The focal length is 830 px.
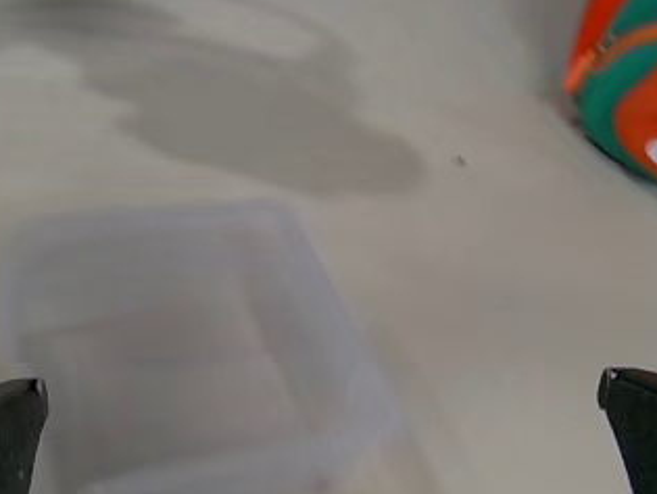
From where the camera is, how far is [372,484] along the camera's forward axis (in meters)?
0.277

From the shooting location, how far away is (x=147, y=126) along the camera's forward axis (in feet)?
1.250

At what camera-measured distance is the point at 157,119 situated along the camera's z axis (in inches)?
15.21

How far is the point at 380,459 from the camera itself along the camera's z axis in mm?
285

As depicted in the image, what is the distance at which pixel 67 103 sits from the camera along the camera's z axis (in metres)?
0.379

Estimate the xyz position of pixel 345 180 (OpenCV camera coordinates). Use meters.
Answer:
(0.007, -0.031, 0.390)

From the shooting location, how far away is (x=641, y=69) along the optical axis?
1.408ft

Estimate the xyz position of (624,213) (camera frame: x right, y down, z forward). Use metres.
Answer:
(0.150, -0.016, 0.433)

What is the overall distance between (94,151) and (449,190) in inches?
6.60

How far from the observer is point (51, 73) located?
0.391 metres

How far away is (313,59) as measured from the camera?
45.5cm

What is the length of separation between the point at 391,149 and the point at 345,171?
35mm

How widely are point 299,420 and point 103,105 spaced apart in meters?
0.185

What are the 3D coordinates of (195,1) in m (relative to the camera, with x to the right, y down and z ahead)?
(-0.074, -0.136, 0.465)

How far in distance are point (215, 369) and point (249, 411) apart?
0.068 feet

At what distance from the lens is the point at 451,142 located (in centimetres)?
43.6

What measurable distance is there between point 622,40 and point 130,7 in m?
0.254
